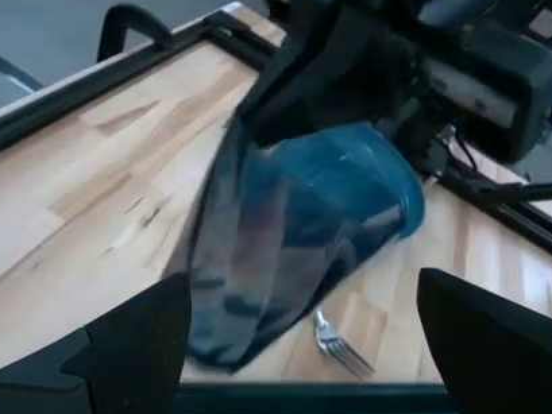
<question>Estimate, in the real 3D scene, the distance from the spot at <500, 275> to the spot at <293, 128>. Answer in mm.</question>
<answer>Approximately 501 mm</answer>
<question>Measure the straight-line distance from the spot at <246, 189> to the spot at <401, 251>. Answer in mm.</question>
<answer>Approximately 420 mm</answer>
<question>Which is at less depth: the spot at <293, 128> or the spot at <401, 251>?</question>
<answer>The spot at <293, 128></answer>
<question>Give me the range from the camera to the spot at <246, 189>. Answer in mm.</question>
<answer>Approximately 162 mm</answer>
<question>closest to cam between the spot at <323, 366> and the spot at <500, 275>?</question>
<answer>The spot at <323, 366></answer>
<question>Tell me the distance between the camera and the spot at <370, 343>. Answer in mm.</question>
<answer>Approximately 430 mm</answer>
